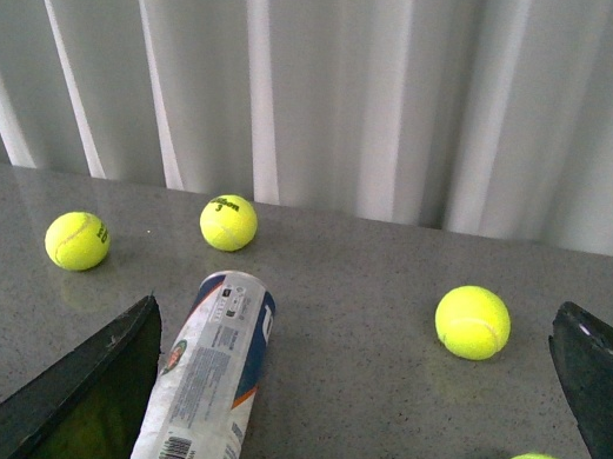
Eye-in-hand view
Q: Imagine wiping the image blank with a sideways stroke beginning at the right border. Does the can at (193, 431) vanish ahead of the centre point?
Options: yes | no
A: no
Q: If one sentence says the can at (193, 431) is not left of centre and another says the can at (193, 431) is not right of centre, which sentence is correct, the first or the second?
Options: the second | the first
A: the second
